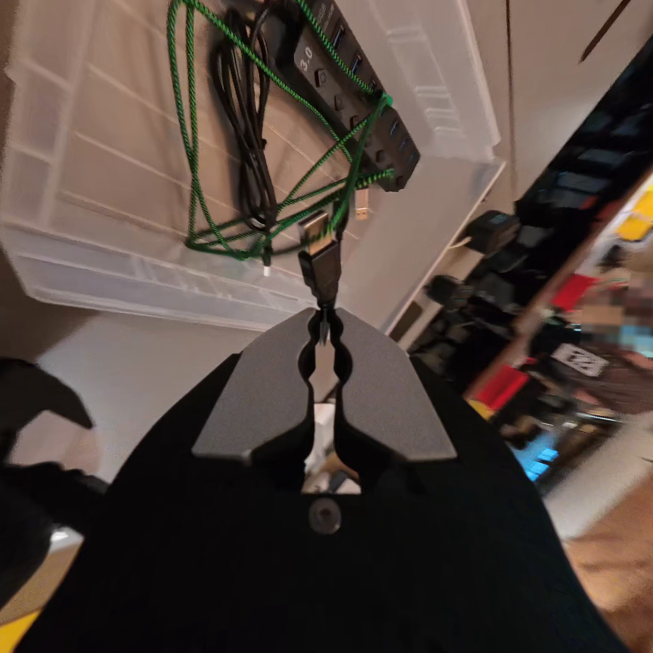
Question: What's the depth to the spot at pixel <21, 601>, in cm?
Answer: 35.4 cm

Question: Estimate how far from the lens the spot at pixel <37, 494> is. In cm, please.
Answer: 16.2 cm

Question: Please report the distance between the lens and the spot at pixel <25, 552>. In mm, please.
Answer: 77 mm

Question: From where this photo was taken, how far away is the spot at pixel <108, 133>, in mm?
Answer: 164 mm

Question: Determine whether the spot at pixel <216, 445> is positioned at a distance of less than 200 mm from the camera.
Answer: Yes

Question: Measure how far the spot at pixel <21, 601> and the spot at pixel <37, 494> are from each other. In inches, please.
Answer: 15.4 in

